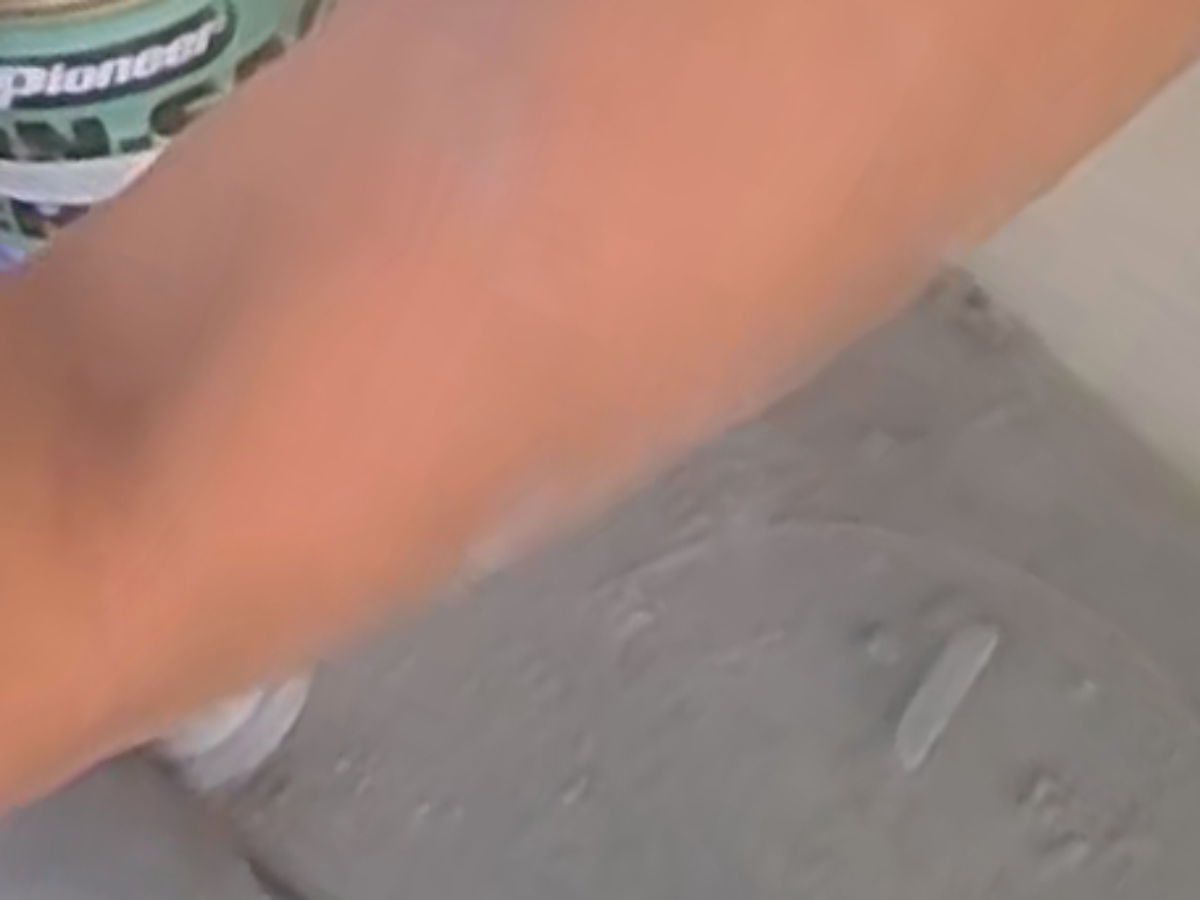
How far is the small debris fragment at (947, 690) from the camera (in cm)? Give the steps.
Edge pixels: (989, 624), (897, 767)
Physical size ≈ 5.4 cm
Size in pixels = √((989 - 897)² + (767 - 624)²) = 170 px
Focal length ≈ 1910 px
Distance from the camera = focal length × physical size / size in pixels = 1910 × 5.4 / 170 = 60.7 cm
